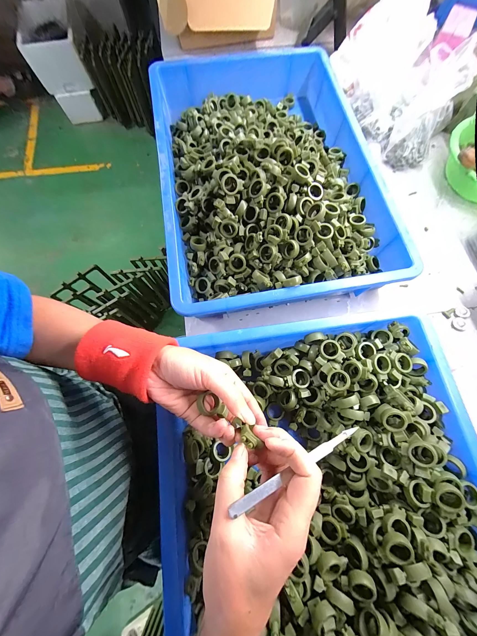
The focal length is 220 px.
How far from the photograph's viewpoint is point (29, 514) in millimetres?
153

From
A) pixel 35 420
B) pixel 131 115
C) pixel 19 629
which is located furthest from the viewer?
pixel 131 115

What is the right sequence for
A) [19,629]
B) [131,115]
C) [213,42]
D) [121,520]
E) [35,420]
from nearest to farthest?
[19,629] < [35,420] < [121,520] < [213,42] < [131,115]

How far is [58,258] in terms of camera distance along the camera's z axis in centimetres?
142.7

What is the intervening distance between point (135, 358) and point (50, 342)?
10.9cm

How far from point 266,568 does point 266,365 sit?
205 mm

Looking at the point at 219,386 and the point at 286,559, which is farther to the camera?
the point at 219,386

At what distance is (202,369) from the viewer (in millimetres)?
214

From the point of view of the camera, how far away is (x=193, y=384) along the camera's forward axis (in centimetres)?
21.5

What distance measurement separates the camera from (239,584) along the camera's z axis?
135mm

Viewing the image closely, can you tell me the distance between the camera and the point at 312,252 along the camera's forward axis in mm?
326

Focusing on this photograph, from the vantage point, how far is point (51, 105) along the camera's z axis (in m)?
1.643

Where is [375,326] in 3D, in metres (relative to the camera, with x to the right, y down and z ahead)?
(0.202, 0.017, 0.315)

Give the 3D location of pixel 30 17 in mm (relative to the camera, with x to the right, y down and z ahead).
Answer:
(-1288, -1850, 1534)

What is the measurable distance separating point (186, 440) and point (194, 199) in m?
0.355

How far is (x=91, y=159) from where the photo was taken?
1735 mm

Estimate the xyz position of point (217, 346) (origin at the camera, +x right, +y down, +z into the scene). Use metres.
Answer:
(-0.028, 0.042, 0.295)

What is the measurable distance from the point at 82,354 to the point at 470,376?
1.821 ft

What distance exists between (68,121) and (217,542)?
244.4 centimetres

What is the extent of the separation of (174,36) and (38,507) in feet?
3.042

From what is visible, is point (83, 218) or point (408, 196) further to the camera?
point (83, 218)

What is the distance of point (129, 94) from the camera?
5.275 feet

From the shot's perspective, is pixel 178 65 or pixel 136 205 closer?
pixel 178 65
